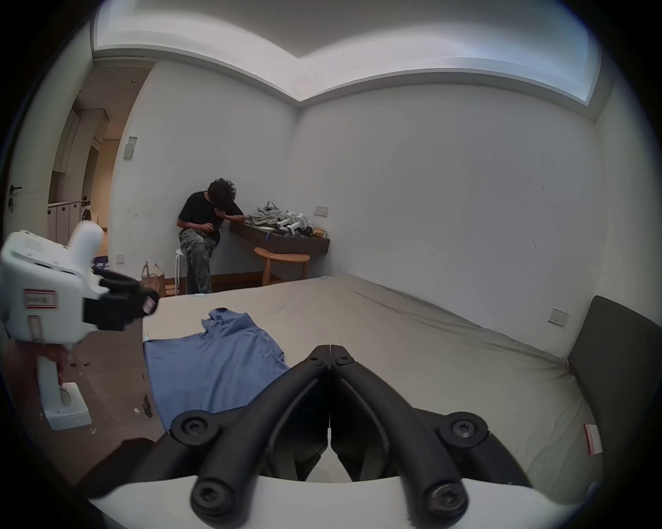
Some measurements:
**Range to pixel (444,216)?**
1.196 metres

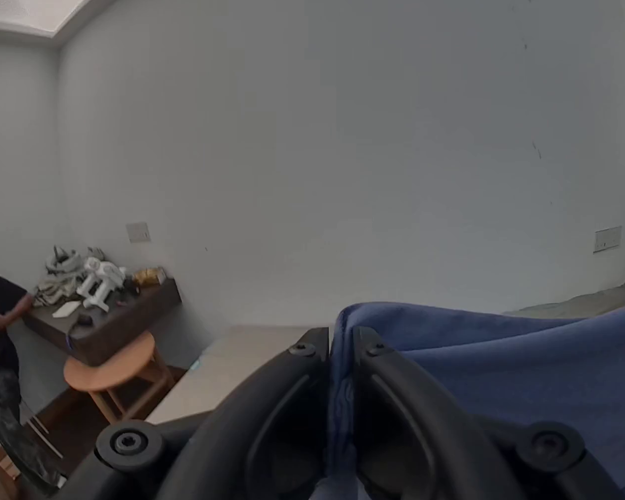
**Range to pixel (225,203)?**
1.116 metres

